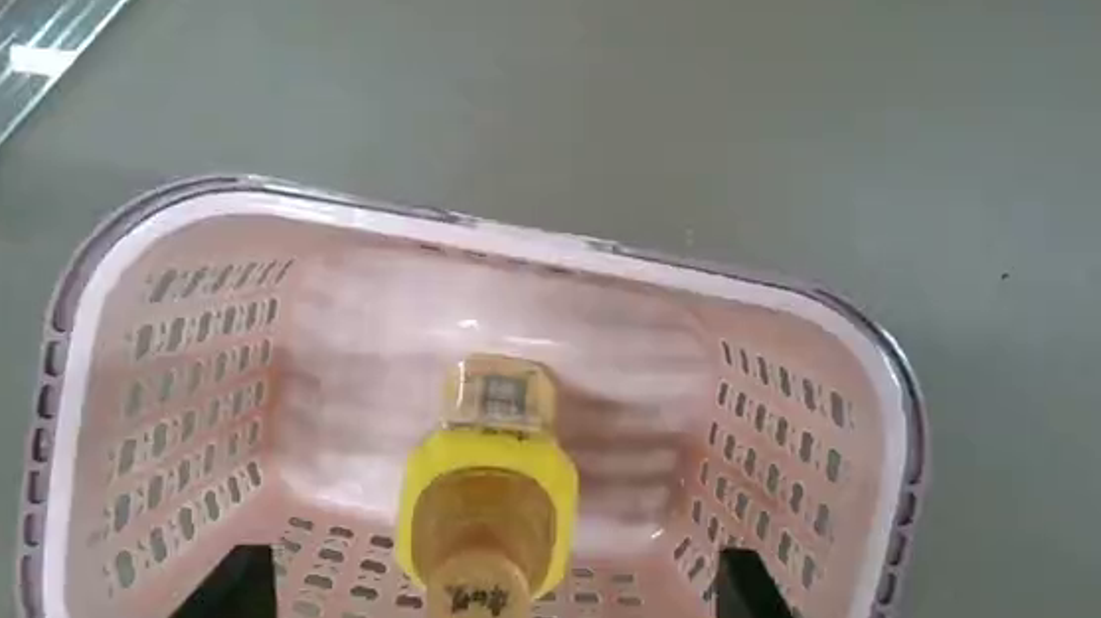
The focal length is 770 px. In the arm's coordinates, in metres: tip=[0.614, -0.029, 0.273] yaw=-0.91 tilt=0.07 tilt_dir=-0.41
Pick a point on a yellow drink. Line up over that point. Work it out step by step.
Yellow drink: at (489, 508)
Spot straight below the gripper: (501, 416)
Gap right in the picture: about -0.005 m
Gap up in the picture: about -0.018 m
Picture right, in the arm's axes = (cos(yaw), sin(yaw)) = (cos(-0.91), sin(-0.91)) = (0.614, -0.790)
Picture up, in the arm's axes = (-sin(yaw), cos(yaw)) = (0.790, 0.614)
Move = gap right * picture right + gap up * picture up = -0.005 * (0.614, -0.790) + (-0.018) * (0.790, 0.614) = (-0.017, -0.007) m
New position = tip + move = (0.614, -0.029) + (-0.017, -0.007) = (0.597, -0.036) m
Distance to move = sqrt((-0.017)^2 + (-0.007)^2) = 0.018 m
Lined up before moving (within 0.02 m)? 0.018 < 0.02, so yes
